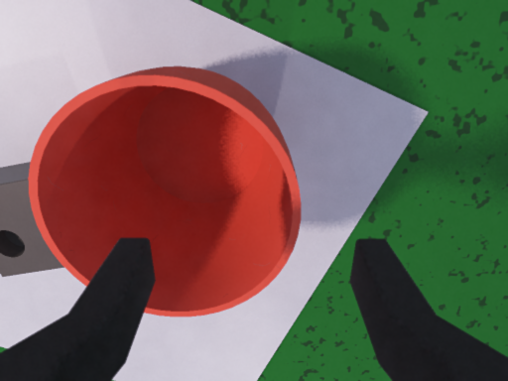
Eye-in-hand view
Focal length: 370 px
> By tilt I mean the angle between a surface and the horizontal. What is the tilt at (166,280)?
approximately 88 deg
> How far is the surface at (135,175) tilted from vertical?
approximately 17 deg
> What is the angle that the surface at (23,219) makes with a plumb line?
approximately 90 deg
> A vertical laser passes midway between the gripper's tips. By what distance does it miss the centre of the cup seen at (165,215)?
approximately 32 millimeters
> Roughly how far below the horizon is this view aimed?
approximately 65 deg
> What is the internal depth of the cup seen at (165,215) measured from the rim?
approximately 77 millimeters
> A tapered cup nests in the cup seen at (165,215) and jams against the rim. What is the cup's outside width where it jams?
approximately 92 millimeters
